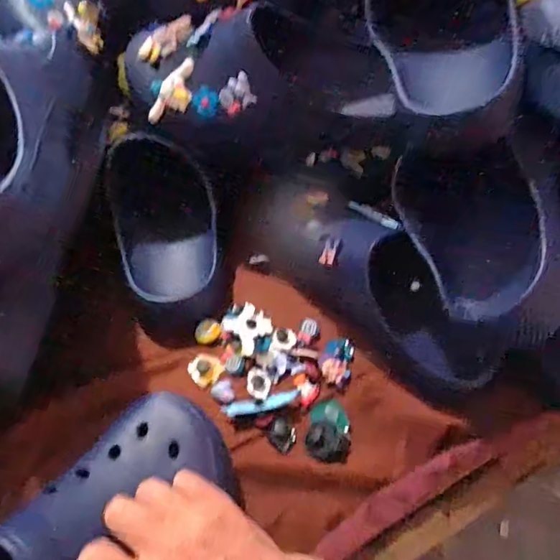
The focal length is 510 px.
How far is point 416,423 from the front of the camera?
424 millimetres

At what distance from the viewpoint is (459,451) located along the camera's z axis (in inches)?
15.86

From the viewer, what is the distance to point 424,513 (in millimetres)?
393

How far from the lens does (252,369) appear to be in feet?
1.488

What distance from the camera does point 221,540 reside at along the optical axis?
295 millimetres

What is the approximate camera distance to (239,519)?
0.311m

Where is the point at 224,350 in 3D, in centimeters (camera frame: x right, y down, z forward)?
(-5.1, 6.4, 46.5)

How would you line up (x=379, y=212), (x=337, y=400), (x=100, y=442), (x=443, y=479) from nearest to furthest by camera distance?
(x=100, y=442)
(x=443, y=479)
(x=337, y=400)
(x=379, y=212)

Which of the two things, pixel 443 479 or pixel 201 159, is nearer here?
pixel 443 479

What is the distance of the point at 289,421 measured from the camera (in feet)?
1.390

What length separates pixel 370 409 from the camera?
0.437 meters

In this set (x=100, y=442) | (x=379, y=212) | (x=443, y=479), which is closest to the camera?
(x=100, y=442)

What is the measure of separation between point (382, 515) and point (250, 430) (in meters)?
0.119

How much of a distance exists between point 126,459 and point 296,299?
0.227 metres

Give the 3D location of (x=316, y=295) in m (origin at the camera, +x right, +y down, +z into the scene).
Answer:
(0.036, 0.015, 0.510)

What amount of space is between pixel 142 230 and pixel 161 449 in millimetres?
217

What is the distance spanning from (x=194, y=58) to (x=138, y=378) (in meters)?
0.288

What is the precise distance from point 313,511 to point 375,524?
4.6 cm

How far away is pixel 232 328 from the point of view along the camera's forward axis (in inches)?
18.17

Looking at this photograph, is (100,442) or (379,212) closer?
(100,442)

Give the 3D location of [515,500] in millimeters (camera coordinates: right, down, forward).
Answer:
(414, 389, 900)

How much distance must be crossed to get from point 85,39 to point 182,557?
52.1 cm
